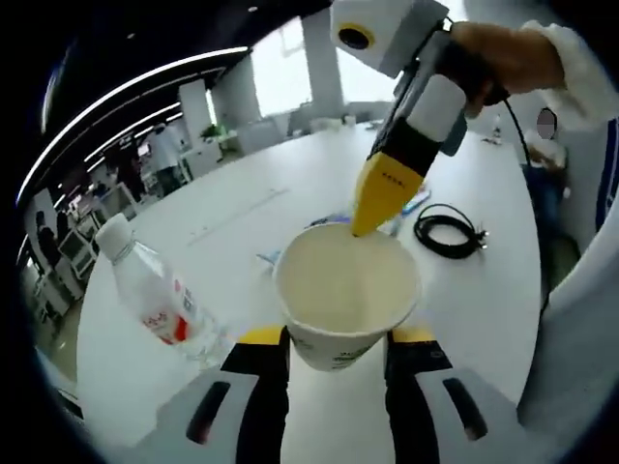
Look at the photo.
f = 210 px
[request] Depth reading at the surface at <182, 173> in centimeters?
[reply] Approximately 217.1 cm.
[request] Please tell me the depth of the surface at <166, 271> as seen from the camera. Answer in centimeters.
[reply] Around 12.5 cm.
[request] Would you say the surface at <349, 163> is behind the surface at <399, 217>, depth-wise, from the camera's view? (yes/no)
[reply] yes
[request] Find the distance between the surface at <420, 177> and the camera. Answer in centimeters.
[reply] It's about 8.9 cm away.
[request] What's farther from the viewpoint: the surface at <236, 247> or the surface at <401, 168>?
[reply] The surface at <236, 247> is deeper.
